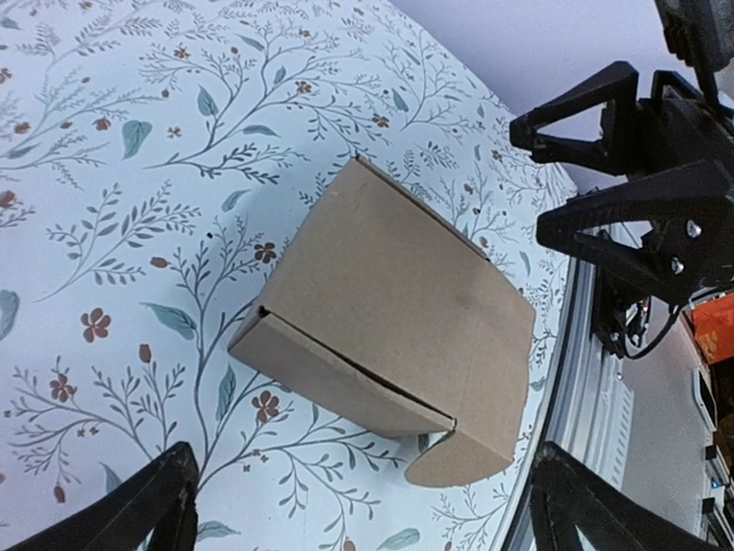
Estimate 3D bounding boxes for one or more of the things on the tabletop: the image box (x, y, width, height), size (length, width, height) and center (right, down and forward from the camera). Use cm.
brown cardboard box: [229, 160, 305, 327]; [15.4, 12.2, 6.2]; [1.7, 3.5, 20.9] cm

